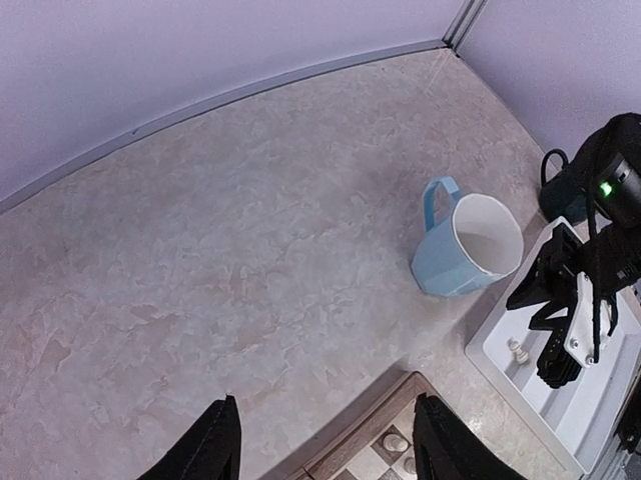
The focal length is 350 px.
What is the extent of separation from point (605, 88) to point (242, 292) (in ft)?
2.178

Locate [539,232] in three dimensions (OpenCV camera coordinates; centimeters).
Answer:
(32.6, -1.2, 46.2)

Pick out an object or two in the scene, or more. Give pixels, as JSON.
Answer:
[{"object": "blue mug", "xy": [466, 240]}]

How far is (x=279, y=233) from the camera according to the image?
0.375m

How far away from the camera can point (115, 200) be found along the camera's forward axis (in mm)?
349

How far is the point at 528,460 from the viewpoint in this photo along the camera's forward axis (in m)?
0.322

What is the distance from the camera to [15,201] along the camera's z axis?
320mm

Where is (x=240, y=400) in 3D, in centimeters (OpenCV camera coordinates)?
(-7.5, 14.9, 30.1)

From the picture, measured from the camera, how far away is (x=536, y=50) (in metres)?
0.516

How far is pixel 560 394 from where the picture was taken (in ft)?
1.189

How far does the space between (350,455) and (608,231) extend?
30.1 centimetres

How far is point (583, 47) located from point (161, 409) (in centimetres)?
79.8

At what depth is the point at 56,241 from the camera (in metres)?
0.315

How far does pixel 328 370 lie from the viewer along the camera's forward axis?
1.078 feet

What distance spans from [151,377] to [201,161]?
24.4cm

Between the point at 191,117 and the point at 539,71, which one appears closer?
the point at 191,117

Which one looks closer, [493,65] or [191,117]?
[191,117]

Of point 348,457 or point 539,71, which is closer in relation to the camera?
point 348,457
